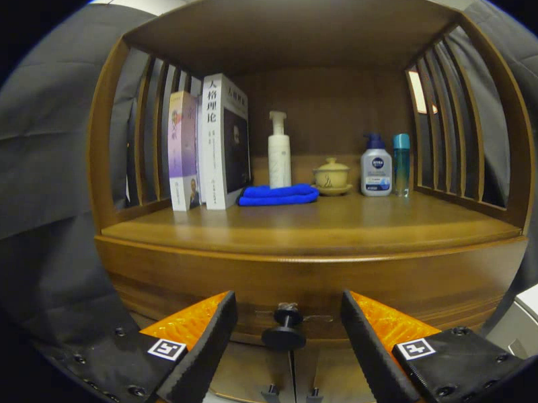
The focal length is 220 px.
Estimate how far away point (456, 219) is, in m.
0.220
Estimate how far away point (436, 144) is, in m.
0.356
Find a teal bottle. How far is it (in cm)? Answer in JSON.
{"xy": [402, 163], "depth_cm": 39.9}
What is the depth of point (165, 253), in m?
0.177
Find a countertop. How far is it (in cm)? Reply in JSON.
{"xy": [321, 226], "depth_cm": 23.5}
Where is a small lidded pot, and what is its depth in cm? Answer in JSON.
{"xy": [332, 176], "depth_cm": 41.0}
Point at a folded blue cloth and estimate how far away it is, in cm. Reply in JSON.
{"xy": [279, 192], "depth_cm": 36.6}
